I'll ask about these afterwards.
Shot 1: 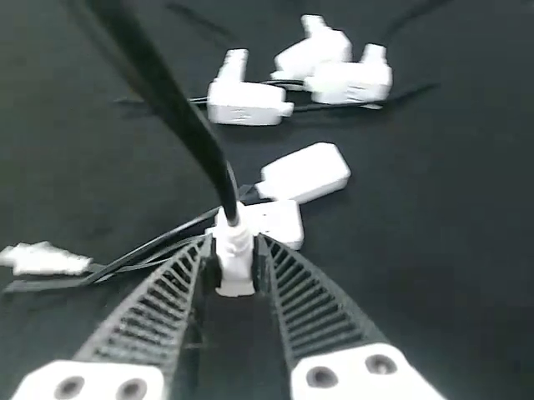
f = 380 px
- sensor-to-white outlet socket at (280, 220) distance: 24 centimeters
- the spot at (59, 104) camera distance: 32 centimeters
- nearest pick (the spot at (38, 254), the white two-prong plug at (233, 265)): The white two-prong plug at (233, 265)
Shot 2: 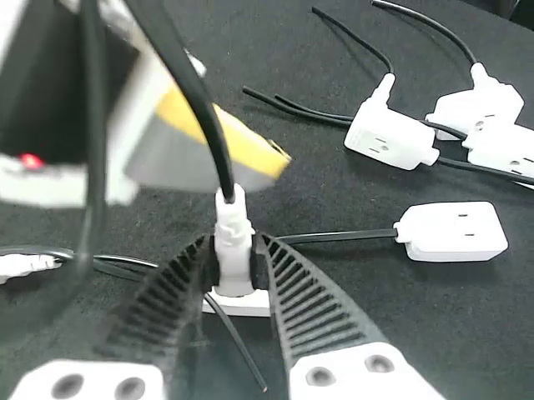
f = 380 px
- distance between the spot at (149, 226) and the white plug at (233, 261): 11 centimeters
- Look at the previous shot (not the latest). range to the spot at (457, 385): 21 centimeters
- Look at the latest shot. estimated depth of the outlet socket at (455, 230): 20 centimeters
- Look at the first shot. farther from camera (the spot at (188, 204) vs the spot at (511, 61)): The spot at (511, 61)
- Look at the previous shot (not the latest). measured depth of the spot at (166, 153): 29 centimeters
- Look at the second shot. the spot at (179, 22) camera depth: 32 centimeters
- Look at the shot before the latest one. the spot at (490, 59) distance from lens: 32 centimeters
